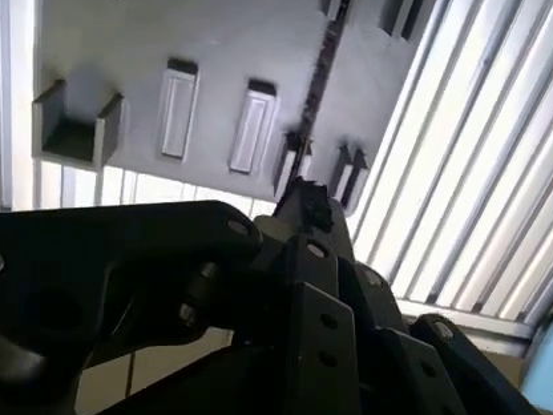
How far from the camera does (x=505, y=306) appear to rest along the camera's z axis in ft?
1.335

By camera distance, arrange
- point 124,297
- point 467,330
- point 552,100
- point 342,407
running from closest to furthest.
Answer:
point 342,407 → point 124,297 → point 552,100 → point 467,330

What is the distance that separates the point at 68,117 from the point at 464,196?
261mm

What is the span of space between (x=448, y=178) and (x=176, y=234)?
289mm

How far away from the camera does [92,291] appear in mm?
77

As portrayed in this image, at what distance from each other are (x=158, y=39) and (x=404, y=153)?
0.166 m

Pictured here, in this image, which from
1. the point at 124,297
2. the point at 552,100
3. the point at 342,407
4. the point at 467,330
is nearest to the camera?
the point at 342,407

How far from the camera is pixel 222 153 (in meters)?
0.334

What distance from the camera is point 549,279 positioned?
39.5 centimetres

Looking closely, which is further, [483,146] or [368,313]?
[483,146]

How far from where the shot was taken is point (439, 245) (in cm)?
37.9

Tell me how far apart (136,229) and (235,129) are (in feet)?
0.782

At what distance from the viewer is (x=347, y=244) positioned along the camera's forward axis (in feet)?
0.452

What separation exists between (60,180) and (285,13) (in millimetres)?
181

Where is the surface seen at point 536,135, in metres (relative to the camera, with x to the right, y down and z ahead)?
(0.169, -0.047, 0.337)

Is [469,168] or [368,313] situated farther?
[469,168]

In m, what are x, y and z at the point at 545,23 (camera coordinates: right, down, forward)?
(0.156, -0.107, 0.304)

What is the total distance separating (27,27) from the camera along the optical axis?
0.305 metres

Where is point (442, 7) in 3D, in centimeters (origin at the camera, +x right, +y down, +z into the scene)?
(9.4, -11.3, 30.0)

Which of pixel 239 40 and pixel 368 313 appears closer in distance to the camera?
pixel 368 313

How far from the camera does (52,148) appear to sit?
0.300 meters

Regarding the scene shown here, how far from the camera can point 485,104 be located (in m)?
0.328

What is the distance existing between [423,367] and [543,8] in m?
0.283
